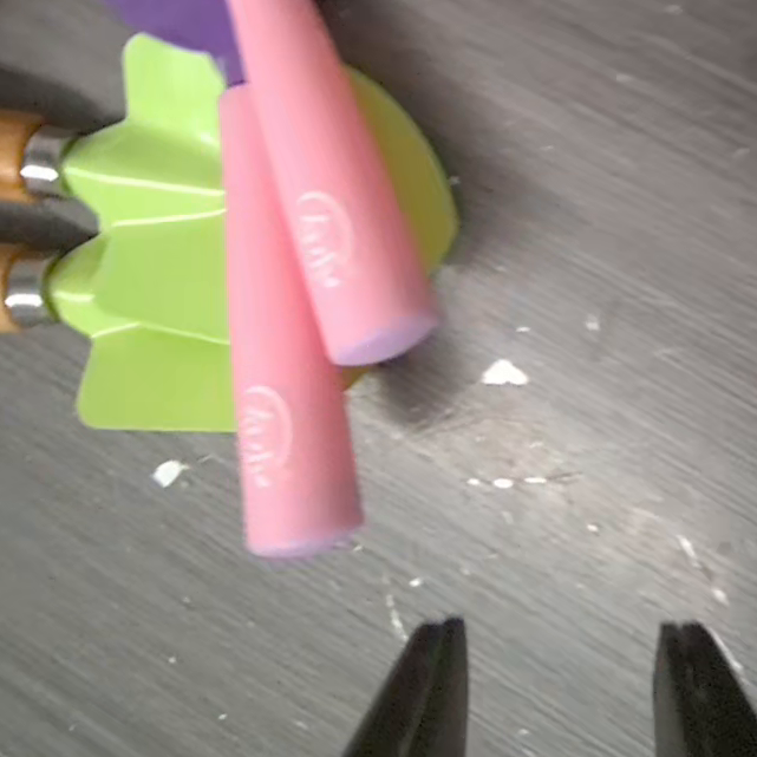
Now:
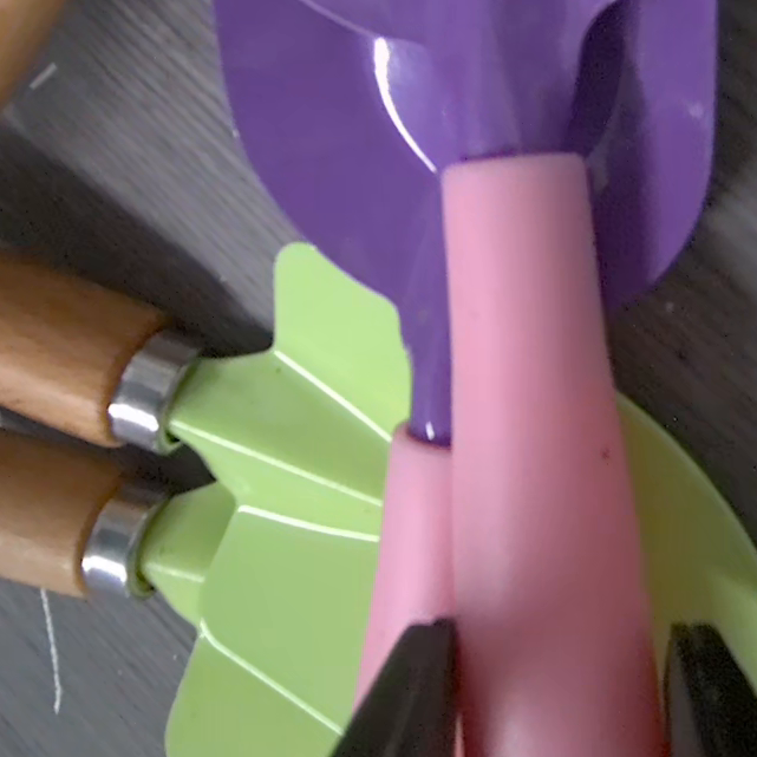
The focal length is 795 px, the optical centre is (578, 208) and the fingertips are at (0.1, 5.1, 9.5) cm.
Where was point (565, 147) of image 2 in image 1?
out of view
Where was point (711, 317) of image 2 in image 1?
[363, 10]
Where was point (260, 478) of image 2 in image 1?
[131, 197]
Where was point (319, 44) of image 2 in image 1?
out of view
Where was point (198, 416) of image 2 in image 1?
[84, 162]
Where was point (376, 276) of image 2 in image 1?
[188, 39]
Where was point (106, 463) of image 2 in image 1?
[11, 241]
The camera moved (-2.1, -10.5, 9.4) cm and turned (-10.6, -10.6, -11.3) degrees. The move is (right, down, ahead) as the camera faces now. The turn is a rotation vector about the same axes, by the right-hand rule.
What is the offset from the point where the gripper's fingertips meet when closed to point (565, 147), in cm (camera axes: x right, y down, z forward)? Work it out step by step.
In image 1: out of view, so can't triangulate
Estimated depth ≈ 9.2 cm
Right of the camera = (x - centre x) * depth / focal length = (565 - 578) * 9.2 / 795 = -0.2 cm
Down from the camera = (y - centre y) * depth / focal length = (147 - 208) * 9.2 / 795 = -0.7 cm
Offset = (right, down, depth) - fingertips = (-0.2, -0.7, 9.2) - (0.1, 5.1, 9.5) = (-0.3, -5.8, -0.3) cm
Between the fingers? no
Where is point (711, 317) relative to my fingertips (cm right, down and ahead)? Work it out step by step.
In image 1: (363, 10)
Lens distortion: small
Without the rotation = (363, 10) rotated by (10.6, 10.6, 11.3) degrees = (564, -173)
Shift in y = -173 - 317 = -490 px
Pixels from centre = -173 - 208 = -381 px
Depth = (focal length * move down - pixels from centre * move ahead) / shift = (795 * (-10.5) - (-381) * 9.4) / (-490) = (-8347.5 - (-3581.4)) / (-490) = -4766.1 / (-490) = 9.7 cm
Right of the camera = (x - centre x) * depth / focal length = (711 - 578) * 9.7 / 795 = 1.6 cm
Down from the camera = (y - centre y) * depth / focal length = (317 - 208) * 9.7 / 795 = 1.3 cm
Offset = (right, down, depth) - fingertips = (1.6, 1.3, 9.7) - (0.1, 5.1, 9.5) = (1.5, -3.8, 0.2) cm
Between the fingers? no
